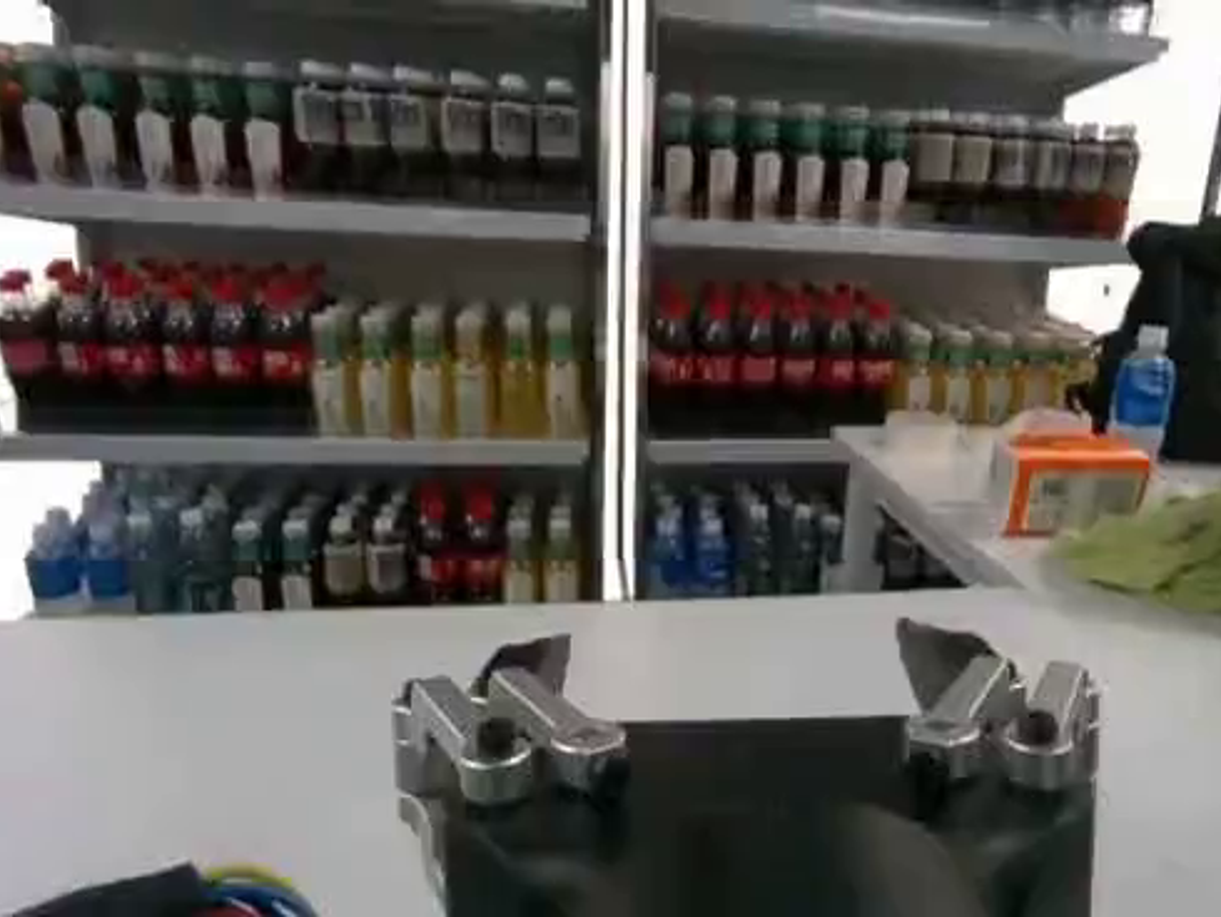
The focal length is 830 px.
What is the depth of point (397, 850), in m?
0.39
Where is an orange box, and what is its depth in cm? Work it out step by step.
Location: (1067, 477)
Endpoints: (990, 483), (1144, 483)
Size in pixels = 1144 - 990 = 154 px
Physical size ≈ 15.6 cm
Distance = focal length × physical size / size in pixels = 830 × 15.6 / 154 = 84.1 cm
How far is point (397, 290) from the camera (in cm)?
159.3
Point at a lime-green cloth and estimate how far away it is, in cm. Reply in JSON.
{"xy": [1167, 554], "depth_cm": 71.4}
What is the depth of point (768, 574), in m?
1.50
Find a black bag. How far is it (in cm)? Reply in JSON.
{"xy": [1217, 267], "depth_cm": 124.1}
